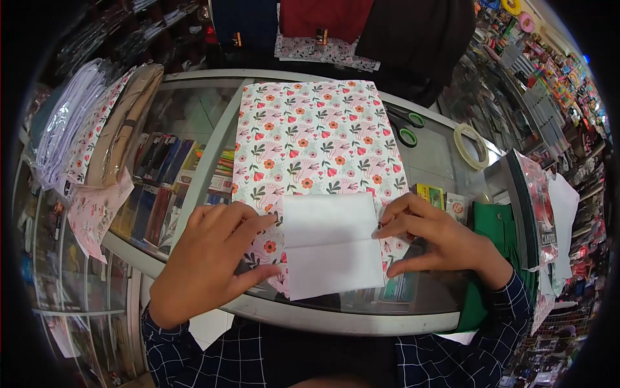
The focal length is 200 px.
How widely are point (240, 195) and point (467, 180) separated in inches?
73.58

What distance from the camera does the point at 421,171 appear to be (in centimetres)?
158.4

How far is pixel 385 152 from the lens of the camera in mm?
258

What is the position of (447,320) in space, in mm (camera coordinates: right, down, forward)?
(184, 167, 190)

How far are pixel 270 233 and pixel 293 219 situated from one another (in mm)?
30

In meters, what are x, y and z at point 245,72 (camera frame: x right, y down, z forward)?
(-0.129, -0.240, 0.299)

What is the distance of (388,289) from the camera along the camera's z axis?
39.3cm

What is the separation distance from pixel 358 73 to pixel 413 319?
6.382 feet

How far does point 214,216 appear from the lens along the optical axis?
0.544ft

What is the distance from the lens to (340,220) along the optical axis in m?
0.224

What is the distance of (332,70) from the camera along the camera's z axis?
1450mm

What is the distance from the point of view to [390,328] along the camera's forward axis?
0.615 ft

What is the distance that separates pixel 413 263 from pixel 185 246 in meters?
0.232

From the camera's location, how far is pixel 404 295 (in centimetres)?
38.9

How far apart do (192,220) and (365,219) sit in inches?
7.47

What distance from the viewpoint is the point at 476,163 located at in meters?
0.278

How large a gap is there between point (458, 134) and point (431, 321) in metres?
0.322

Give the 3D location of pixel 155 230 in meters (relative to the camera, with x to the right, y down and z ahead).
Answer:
(-0.408, 0.077, 0.385)
